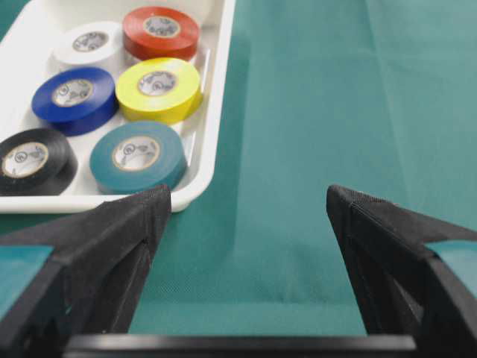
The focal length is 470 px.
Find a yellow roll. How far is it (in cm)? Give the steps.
Location: (159, 89)
Opposite edges: (117, 96), (199, 87)
Size in pixels = √((199 − 117)² + (96 − 87)²) = 82 px
Real size ≈ 7.2 cm
Depth = focal length × real size ÷ size in pixels = 470 × 7.2 ÷ 82 = 41.3 cm
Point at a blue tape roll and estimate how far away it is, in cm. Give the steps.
Location: (77, 101)
Opposite edges: (34, 112), (114, 92)
Size in pixels = √((114 − 34)² + (112 − 92)²) = 82 px
Real size ≈ 7.1 cm
Depth = focal length × real size ÷ size in pixels = 470 × 7.1 ÷ 82 = 40.7 cm
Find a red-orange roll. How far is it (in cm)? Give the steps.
Location: (156, 31)
Opposite edges: (124, 33), (199, 33)
Size in pixels = 199 − 124 = 75 px
Real size ≈ 7.3 cm
Depth = focal length × real size ÷ size in pixels = 470 × 7.3 ÷ 75 = 45.7 cm
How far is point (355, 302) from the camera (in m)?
0.292
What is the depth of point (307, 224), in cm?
33.3
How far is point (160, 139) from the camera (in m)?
0.375
